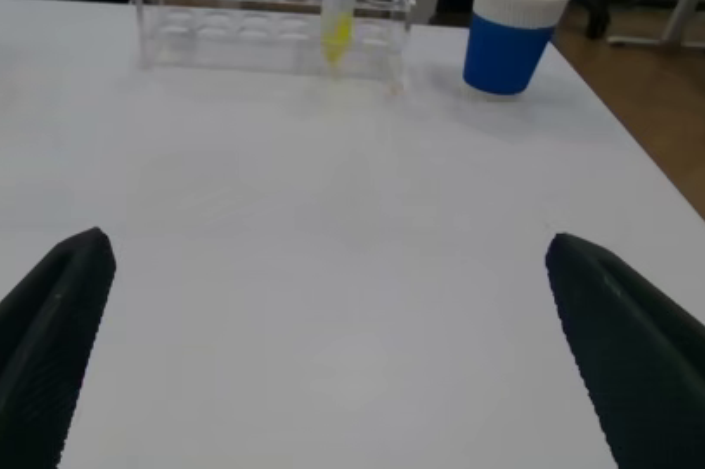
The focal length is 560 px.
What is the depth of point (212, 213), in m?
0.363
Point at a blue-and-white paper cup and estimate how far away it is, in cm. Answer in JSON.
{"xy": [522, 0], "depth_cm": 43.7}
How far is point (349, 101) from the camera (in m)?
0.488
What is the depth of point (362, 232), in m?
0.357
